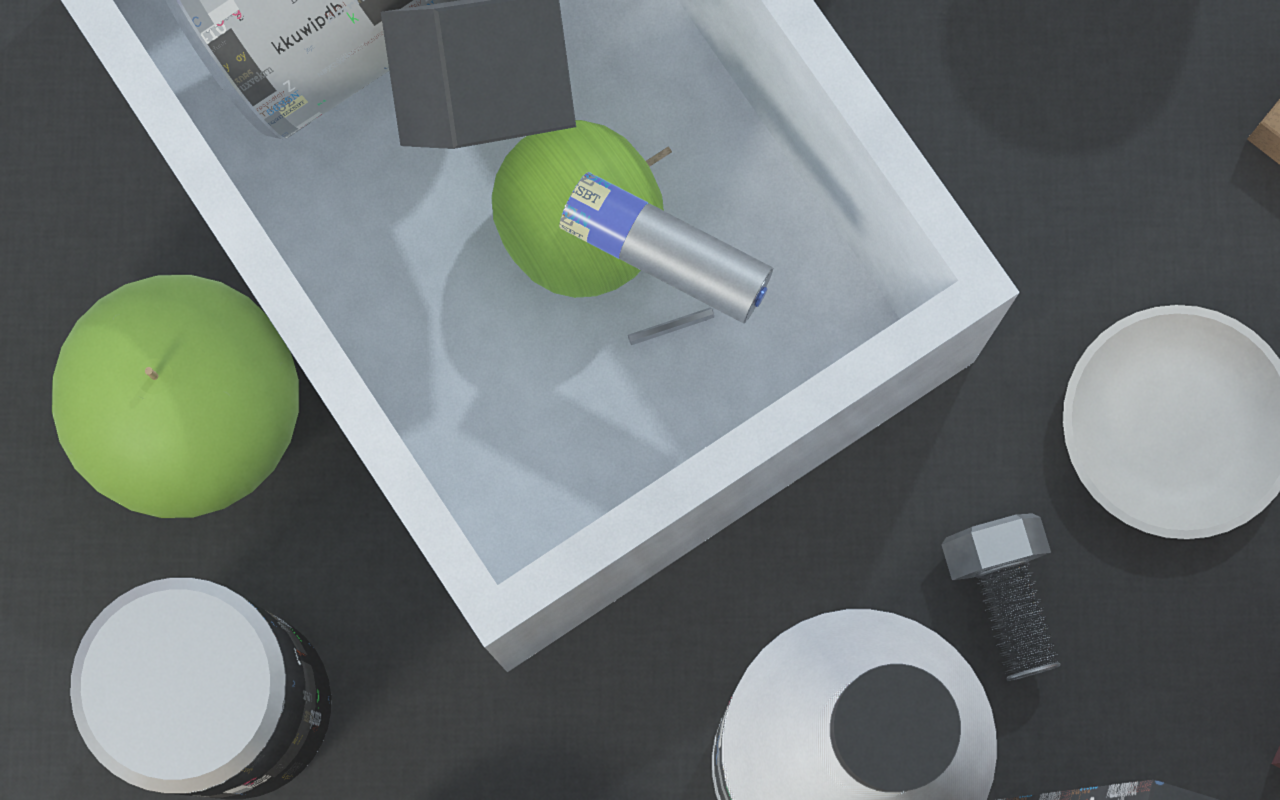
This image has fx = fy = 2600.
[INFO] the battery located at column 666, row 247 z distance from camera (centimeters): 85.3
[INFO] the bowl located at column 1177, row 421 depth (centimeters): 92.5
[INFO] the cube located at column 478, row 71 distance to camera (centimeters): 81.9
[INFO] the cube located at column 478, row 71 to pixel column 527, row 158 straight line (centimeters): 7.3
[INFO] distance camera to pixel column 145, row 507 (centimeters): 87.8
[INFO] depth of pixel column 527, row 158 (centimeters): 88.8
